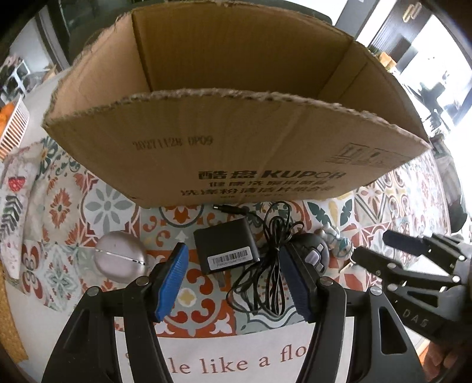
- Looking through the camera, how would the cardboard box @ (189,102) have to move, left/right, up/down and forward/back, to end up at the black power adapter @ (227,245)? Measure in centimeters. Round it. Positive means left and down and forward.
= (-1, 7, 10)
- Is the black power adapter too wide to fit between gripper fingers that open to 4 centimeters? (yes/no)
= yes
